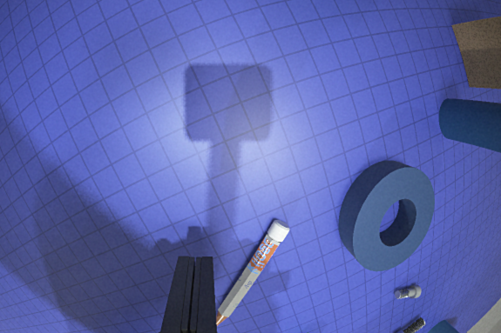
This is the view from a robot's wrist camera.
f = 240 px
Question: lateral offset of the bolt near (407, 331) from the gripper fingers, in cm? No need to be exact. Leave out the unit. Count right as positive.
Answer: 21

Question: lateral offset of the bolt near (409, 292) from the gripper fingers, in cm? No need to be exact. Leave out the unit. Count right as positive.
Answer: 18

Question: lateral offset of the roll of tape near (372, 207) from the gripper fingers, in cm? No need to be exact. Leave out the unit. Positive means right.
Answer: 9

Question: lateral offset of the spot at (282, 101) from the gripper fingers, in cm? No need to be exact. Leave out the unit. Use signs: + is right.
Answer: 4

